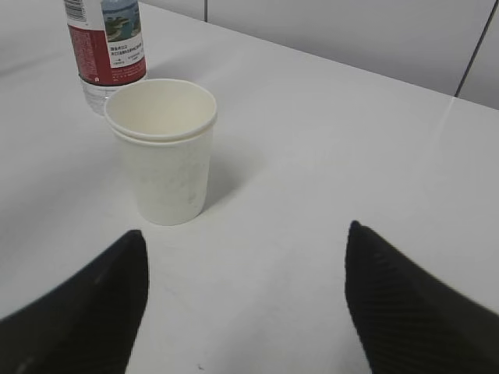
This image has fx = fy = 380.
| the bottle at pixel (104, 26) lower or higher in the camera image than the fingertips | higher |
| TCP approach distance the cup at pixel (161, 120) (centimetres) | 17.8 |
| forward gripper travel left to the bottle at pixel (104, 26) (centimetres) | 26.0 |
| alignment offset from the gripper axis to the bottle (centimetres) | left: 11.8; up: 5.0 |
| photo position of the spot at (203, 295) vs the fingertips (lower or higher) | lower |
